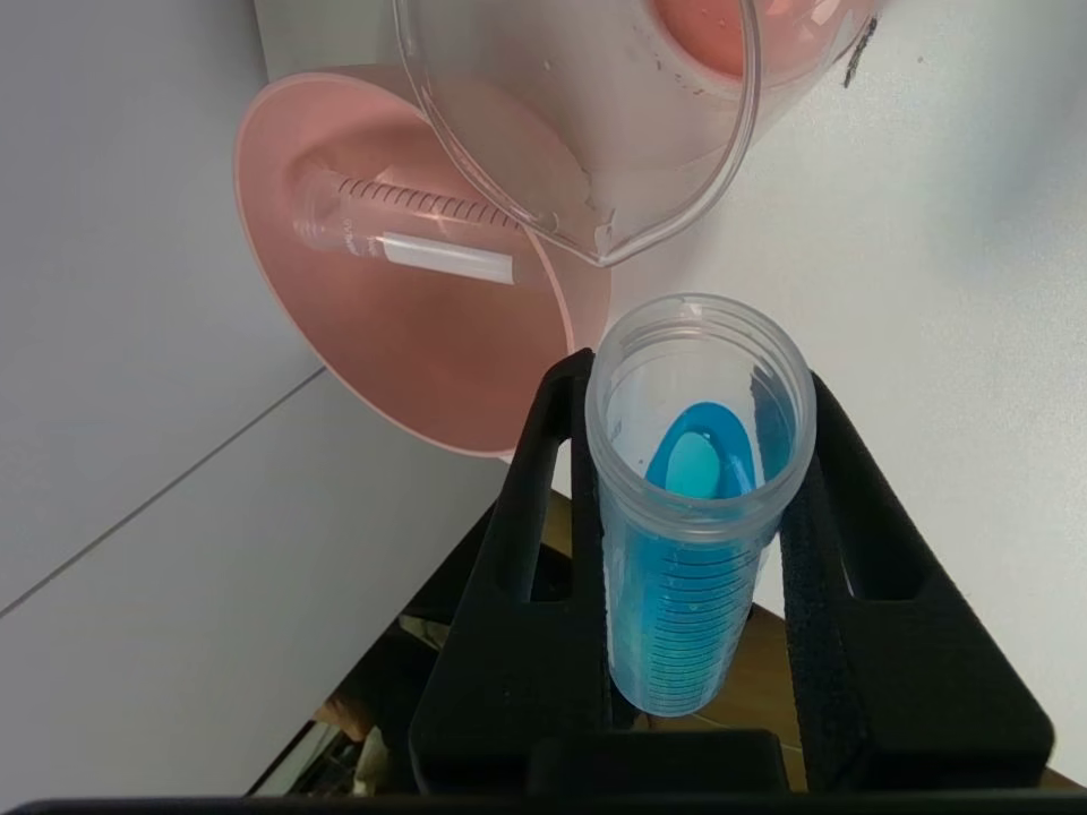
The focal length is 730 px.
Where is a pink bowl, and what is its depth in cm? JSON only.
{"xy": [441, 343], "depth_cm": 32.9}
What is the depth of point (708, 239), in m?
0.28
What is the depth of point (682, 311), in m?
0.12
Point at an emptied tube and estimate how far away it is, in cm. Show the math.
Location: (370, 219)
Endpoints: (296, 203), (516, 250)
Apparent span = √((516 - 296)² + (250 - 203)²) = 225 px
True span ≈ 8.8 cm
Depth = focal length · true span / apparent span = 730 · 8.8 / 225 = 28.6 cm
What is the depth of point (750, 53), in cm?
12.3
